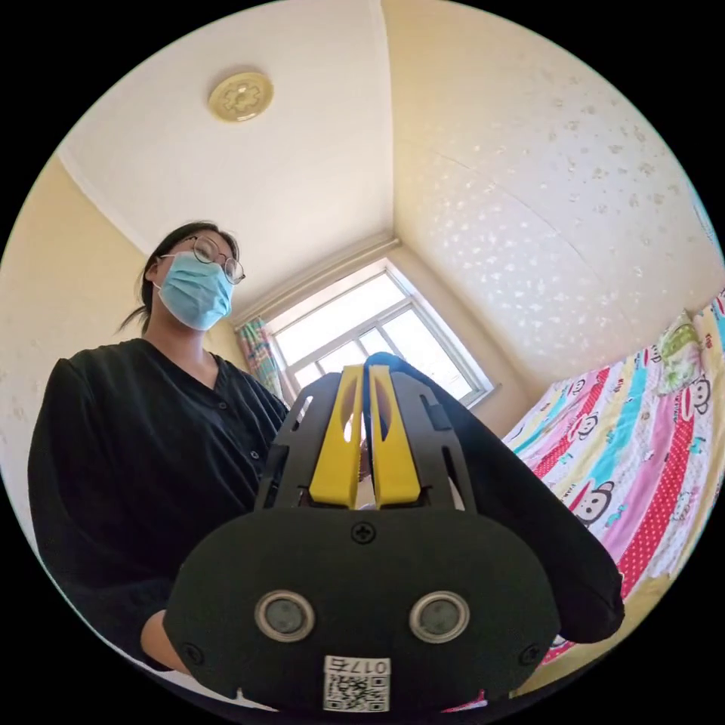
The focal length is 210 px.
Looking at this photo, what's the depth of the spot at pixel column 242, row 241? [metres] 1.56 m.
